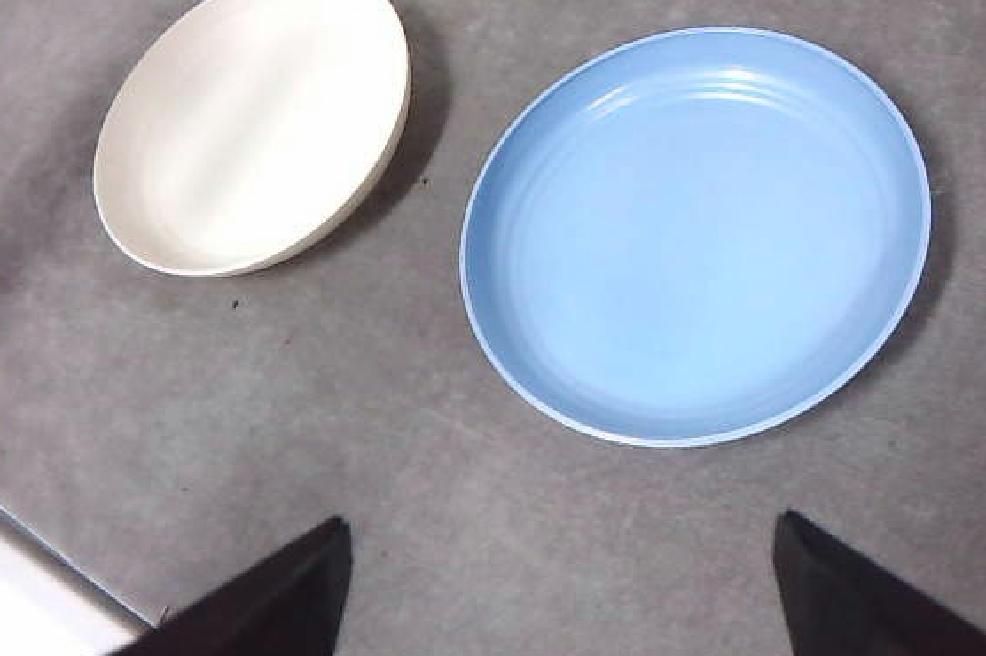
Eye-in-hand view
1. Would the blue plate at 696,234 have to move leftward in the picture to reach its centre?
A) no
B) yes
B
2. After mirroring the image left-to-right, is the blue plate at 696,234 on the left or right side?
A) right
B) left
B
